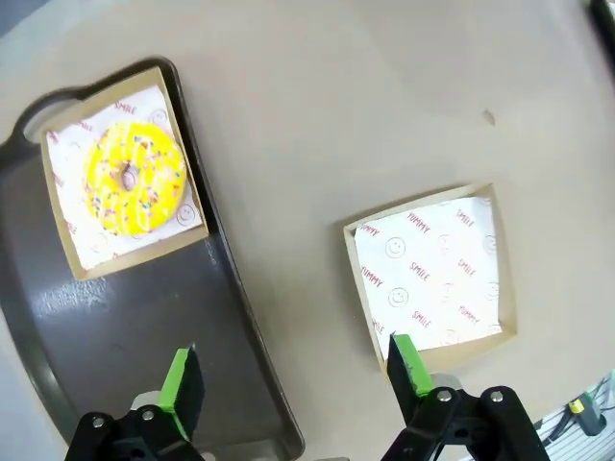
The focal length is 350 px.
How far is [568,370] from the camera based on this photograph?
306 mm

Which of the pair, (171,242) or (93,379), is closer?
(171,242)

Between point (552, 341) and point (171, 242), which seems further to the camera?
point (552, 341)

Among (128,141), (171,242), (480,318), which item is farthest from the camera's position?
(480,318)

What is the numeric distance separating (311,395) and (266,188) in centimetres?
19.4

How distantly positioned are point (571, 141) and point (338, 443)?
39.7 centimetres

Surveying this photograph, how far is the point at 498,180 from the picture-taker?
28.4 cm

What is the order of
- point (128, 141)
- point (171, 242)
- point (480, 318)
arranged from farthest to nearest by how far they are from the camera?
point (480, 318), point (171, 242), point (128, 141)

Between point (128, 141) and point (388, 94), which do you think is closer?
point (128, 141)

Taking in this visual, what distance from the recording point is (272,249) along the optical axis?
290 mm

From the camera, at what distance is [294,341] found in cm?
29.9

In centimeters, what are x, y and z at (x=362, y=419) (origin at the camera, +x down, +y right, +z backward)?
(17.9, 6.0, -30.8)

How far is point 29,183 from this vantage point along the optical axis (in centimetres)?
28.1

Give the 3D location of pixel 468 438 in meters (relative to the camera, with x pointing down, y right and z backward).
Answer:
(0.061, 0.050, -0.085)

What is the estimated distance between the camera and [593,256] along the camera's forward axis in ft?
0.957

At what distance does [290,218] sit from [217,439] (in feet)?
0.777

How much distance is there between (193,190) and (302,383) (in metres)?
0.196

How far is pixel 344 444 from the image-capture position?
0.312 meters

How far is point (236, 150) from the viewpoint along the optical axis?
282mm

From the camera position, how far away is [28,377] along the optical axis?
30.8 centimetres

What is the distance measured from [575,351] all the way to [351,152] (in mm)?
347

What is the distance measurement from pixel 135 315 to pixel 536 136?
1.385 ft

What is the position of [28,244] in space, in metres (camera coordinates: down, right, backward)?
(0.007, -0.287, -0.287)
